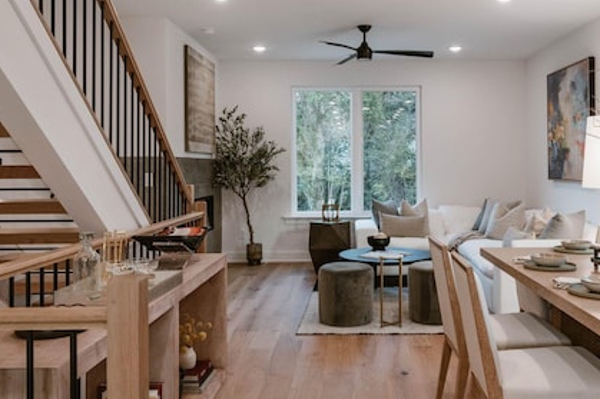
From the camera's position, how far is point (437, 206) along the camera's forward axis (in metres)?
8.05

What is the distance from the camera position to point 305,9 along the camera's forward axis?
5544 mm

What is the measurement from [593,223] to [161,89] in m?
4.27

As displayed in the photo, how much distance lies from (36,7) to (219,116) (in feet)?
17.6

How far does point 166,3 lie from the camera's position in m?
5.51

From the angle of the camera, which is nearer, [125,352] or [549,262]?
[125,352]

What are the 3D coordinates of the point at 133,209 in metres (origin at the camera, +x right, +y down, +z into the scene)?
(-1.00, 0.06, 3.88)

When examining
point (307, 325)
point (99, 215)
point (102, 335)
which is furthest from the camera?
point (307, 325)

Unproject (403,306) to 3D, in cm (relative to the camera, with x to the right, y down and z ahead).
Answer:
(93, 97, 552)

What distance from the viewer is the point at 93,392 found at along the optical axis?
9.57 ft

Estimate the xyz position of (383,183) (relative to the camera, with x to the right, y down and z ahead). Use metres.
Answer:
(1.10, -0.21, 8.16)

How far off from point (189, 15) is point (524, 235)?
3.61m

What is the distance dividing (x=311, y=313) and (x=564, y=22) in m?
3.69

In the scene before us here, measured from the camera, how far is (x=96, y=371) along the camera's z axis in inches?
117

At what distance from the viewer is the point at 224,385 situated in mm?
3615

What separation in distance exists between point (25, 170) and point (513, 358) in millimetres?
2497

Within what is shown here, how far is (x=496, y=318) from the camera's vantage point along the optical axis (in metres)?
2.87

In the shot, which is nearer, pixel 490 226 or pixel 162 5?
pixel 162 5

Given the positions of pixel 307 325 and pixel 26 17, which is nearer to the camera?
pixel 26 17

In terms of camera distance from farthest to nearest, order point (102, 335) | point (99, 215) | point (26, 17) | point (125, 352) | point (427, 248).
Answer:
1. point (427, 248)
2. point (99, 215)
3. point (26, 17)
4. point (102, 335)
5. point (125, 352)

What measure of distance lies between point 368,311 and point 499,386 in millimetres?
2856

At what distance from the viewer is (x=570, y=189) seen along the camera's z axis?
633cm

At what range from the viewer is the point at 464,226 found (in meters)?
7.42
